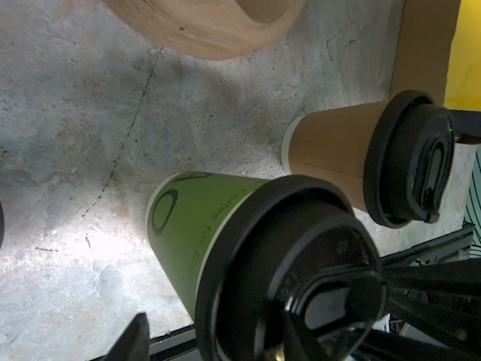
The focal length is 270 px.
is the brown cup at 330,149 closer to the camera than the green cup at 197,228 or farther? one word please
Farther.

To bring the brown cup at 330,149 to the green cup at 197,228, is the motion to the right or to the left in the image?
Left.

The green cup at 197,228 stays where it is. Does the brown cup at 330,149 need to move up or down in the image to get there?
Down.

